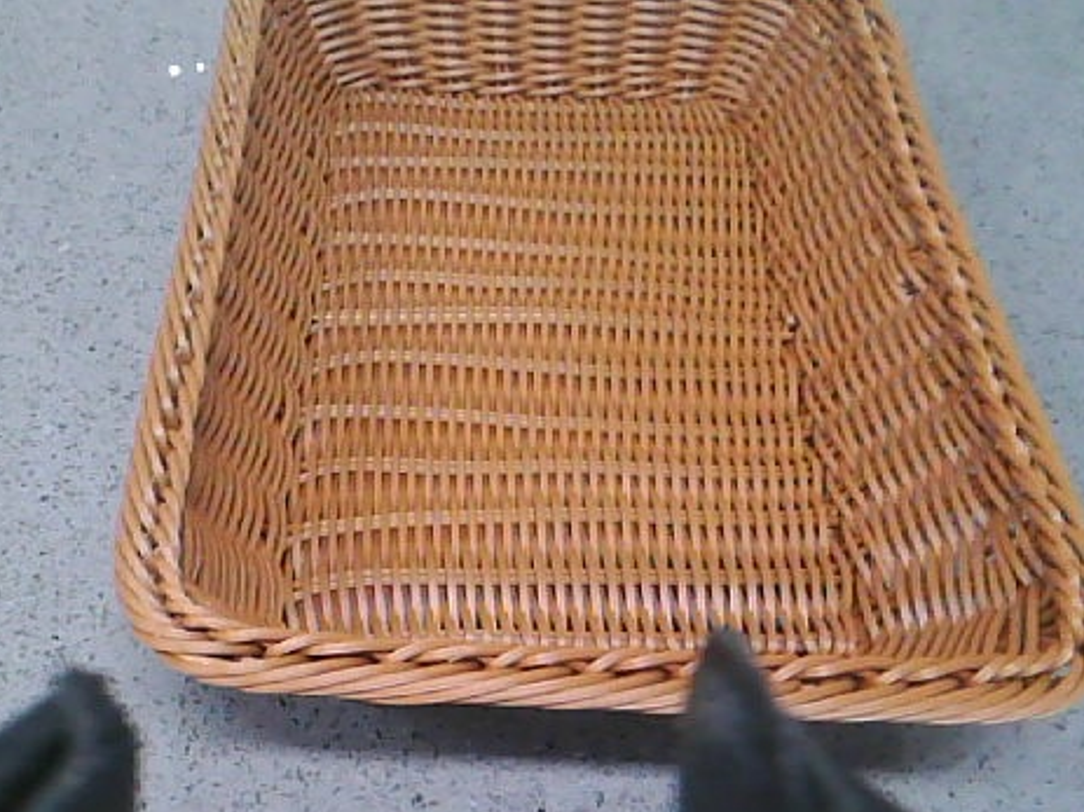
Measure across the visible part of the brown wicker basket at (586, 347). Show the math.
Real span ≈ 24.1 cm
Edge pixels: (160, 334), (1018, 364)
Span in the image = √((1018 − 160)² + (364 − 334)²) = 859 px
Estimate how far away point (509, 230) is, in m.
0.43
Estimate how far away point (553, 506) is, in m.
0.35
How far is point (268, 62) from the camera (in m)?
0.42
